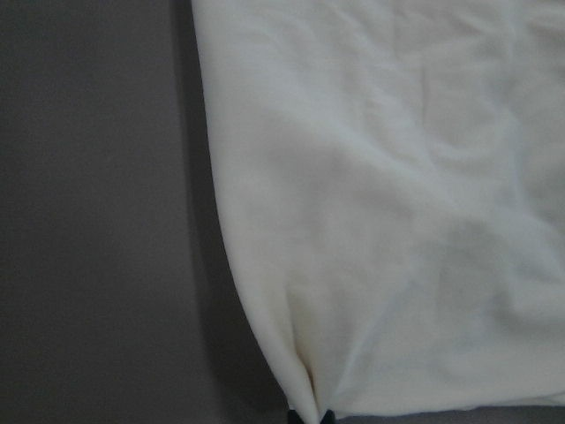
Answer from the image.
Estimate how far from the lens pixel (315, 373) is. In m, please.
Answer:
0.140 m
Tell me the distance from the camera to pixel (27, 79). In m, please.
Answer:
0.154 m
distance from camera to pixel (42, 391)? In m, please.
Answer:
0.147 m
what depth is pixel (394, 359) at
In m, please.
Answer:
0.156 m
What distance separates pixel (166, 392) from the camera? In m, please.
Answer:
0.155 m
Find the distance between pixel (65, 266) and the camera. In m, please.
Answer:
0.152 m
Pixel (3, 216) is how far from the camera? In m, please.
Answer:
0.148 m
